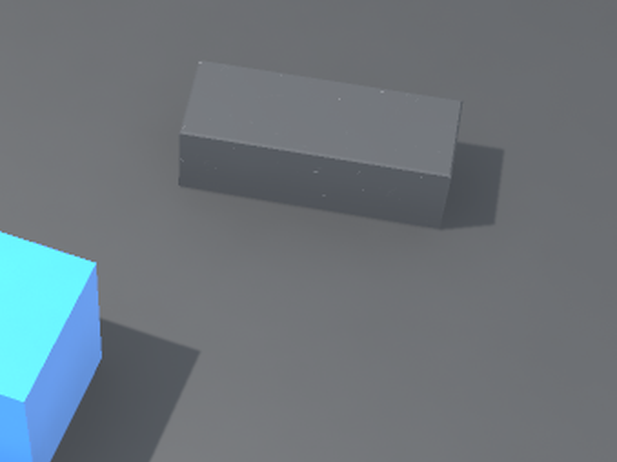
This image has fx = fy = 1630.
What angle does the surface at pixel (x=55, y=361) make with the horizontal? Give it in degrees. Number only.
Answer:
89
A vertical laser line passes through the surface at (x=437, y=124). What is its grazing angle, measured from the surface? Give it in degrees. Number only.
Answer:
90
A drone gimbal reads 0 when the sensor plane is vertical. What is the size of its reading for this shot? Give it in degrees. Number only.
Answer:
53
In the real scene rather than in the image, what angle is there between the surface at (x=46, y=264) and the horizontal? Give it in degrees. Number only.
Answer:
0
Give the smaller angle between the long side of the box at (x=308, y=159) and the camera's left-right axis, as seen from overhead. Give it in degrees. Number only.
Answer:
9
